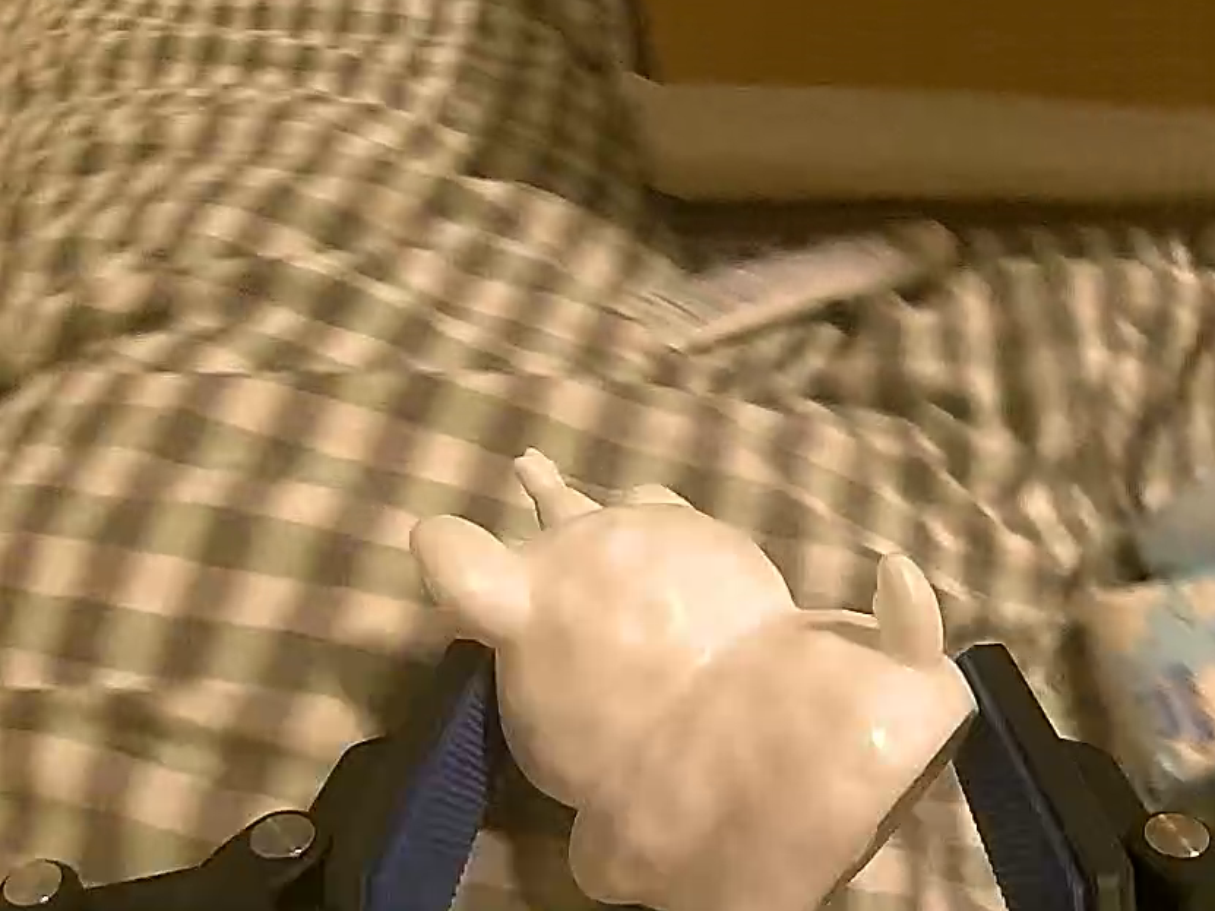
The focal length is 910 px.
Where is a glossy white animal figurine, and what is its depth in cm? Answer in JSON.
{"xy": [740, 747], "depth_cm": 9.2}
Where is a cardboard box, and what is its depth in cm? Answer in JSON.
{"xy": [813, 81], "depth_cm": 23.8}
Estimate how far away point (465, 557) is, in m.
0.107
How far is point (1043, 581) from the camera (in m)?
0.218
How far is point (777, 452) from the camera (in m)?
0.198
